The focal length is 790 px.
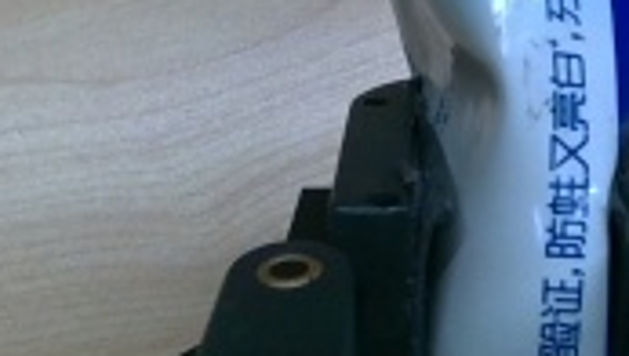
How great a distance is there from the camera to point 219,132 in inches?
6.95

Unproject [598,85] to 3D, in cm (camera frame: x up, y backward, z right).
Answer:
(0.9, -7.2, 2.7)

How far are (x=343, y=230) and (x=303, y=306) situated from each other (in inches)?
0.45

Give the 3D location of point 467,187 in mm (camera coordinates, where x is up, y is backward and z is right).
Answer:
(-1, -78, 15)

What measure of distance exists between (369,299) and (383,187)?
1.1 centimetres

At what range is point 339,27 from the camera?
0.18 meters

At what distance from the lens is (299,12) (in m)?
0.18

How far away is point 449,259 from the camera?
3.15 inches

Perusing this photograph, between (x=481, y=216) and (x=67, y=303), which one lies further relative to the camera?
(x=67, y=303)

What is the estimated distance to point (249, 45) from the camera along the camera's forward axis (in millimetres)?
181

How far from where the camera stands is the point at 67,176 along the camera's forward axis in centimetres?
17.5

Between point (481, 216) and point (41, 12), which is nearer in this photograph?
point (481, 216)

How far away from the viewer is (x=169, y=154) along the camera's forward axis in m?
0.18

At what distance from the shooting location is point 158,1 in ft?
0.60

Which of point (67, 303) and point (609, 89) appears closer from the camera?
point (609, 89)

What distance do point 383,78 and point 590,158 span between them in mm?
109

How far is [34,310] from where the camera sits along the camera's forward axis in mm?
169

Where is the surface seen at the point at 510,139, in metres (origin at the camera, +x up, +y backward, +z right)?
(0.004, -0.074, 0.019)

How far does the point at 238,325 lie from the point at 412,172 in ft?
0.08

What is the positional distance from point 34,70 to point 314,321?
0.441 feet
